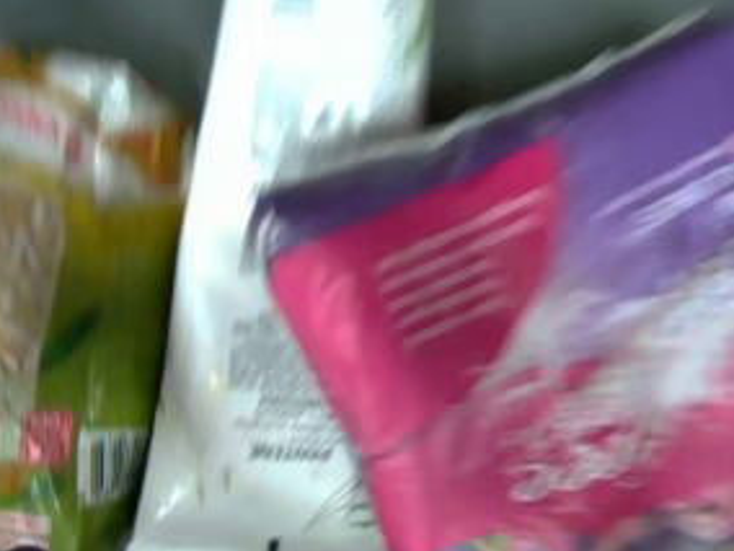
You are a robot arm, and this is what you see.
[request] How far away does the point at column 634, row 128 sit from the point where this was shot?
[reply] 18.8 centimetres
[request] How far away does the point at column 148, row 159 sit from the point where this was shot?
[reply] 23.7 centimetres
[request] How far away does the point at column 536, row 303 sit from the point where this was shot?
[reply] 18.7 centimetres
